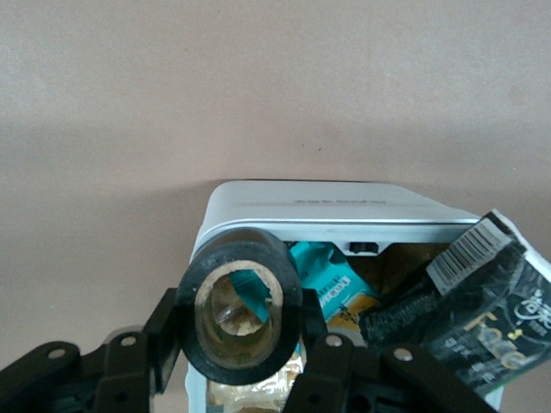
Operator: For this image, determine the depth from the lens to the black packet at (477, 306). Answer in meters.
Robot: 0.129 m
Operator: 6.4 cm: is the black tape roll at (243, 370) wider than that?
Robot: no
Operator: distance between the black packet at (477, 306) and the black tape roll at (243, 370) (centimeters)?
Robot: 8.5 cm
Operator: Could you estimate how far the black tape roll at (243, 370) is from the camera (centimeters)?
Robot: 13.7 cm
